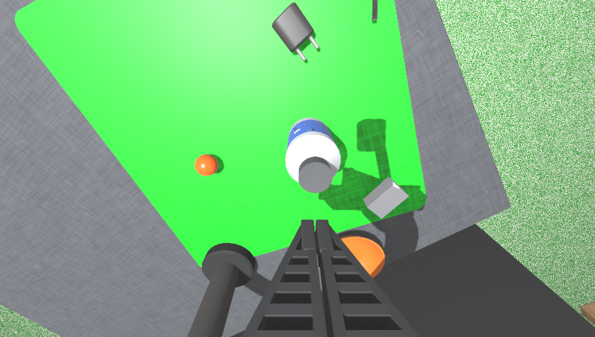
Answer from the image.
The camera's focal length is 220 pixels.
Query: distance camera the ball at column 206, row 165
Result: 28.9 cm
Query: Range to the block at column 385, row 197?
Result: 31.5 cm
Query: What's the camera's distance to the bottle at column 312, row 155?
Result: 19.9 cm
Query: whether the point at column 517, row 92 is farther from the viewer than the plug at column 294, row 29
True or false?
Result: true
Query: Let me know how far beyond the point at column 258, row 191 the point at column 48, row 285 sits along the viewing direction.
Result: 8.9 cm
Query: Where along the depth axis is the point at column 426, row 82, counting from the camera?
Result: 27.3 cm
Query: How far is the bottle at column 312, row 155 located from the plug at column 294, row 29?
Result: 14.3 cm
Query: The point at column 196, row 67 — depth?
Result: 26.7 cm
